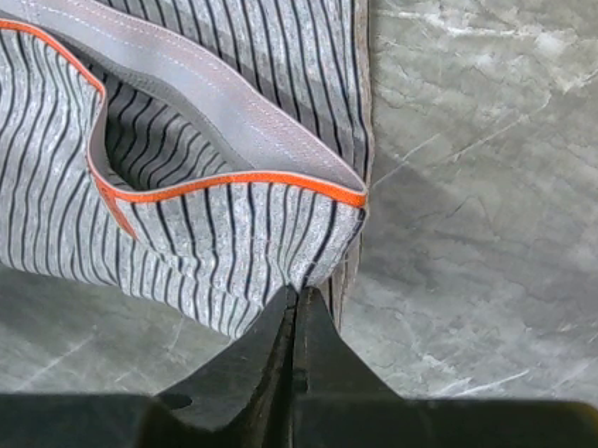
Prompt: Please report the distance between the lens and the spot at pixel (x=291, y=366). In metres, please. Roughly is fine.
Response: 0.09 metres.

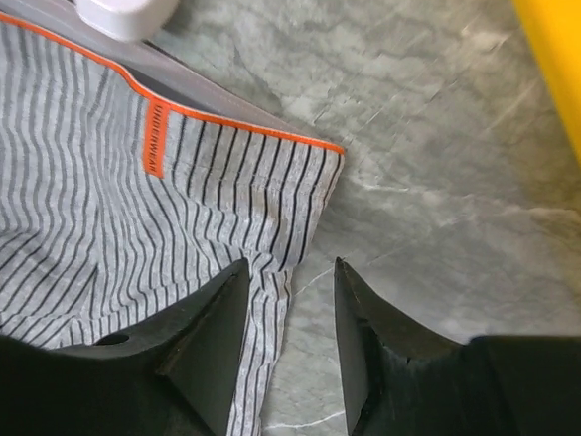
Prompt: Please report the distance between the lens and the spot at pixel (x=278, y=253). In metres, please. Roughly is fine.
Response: 0.19 metres.

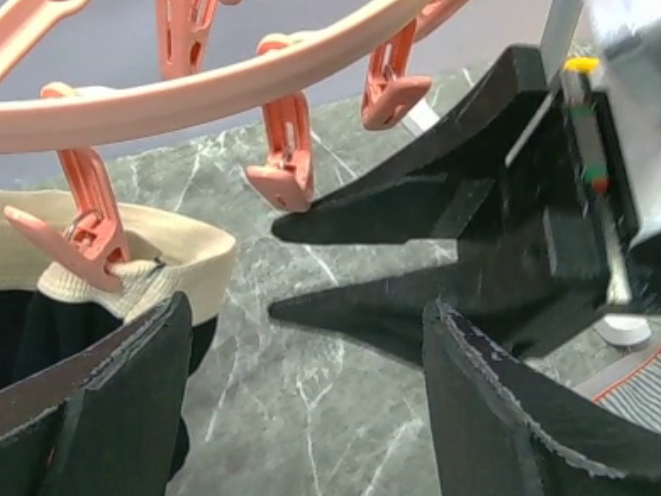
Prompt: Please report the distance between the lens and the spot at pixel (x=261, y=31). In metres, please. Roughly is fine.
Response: 0.69 metres.

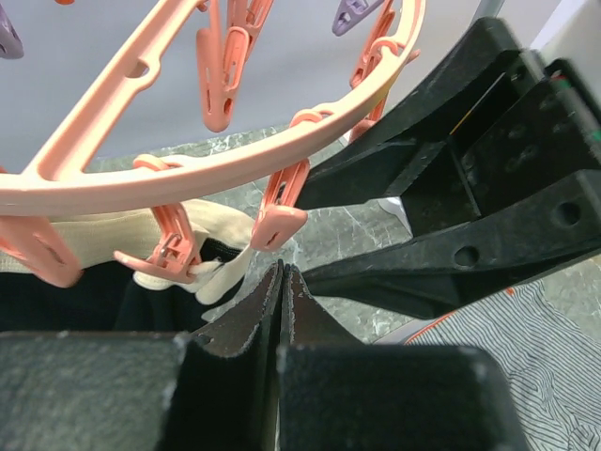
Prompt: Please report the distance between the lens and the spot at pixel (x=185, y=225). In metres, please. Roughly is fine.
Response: 0.15 metres.

